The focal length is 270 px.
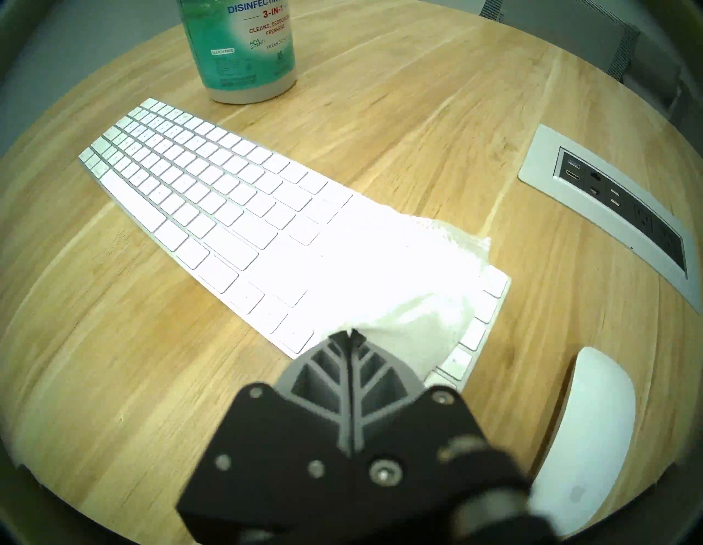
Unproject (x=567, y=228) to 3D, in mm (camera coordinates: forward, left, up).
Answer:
(193, -178, 30)

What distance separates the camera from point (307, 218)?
18.2cm

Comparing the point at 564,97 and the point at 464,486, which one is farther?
the point at 564,97

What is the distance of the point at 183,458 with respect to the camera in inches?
4.60

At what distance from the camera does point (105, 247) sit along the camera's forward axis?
17.9 centimetres

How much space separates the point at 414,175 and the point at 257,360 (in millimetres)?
180

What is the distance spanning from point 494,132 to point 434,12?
0.48 m

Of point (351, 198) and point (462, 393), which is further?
point (351, 198)

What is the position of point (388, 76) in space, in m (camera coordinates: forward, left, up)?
(0.303, -0.050, 0.231)

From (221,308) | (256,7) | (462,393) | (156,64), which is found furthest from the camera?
(156,64)

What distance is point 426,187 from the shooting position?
20.9cm

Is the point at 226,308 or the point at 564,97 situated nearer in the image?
the point at 226,308

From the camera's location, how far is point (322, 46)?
351 millimetres

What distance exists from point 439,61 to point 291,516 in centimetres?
46.2

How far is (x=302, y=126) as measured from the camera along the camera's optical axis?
0.811 feet

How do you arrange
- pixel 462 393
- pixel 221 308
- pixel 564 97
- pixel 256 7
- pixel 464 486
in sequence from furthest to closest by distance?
1. pixel 564 97
2. pixel 256 7
3. pixel 221 308
4. pixel 462 393
5. pixel 464 486

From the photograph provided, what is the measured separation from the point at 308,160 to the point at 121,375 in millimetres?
204

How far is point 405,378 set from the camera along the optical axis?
80 millimetres

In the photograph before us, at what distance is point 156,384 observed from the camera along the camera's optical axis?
13.4 centimetres

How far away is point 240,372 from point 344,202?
0.417ft

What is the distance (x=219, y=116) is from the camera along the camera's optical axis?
258 millimetres

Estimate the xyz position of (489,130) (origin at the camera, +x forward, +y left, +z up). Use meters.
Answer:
(0.252, -0.144, 0.138)

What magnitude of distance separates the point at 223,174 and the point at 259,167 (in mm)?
29
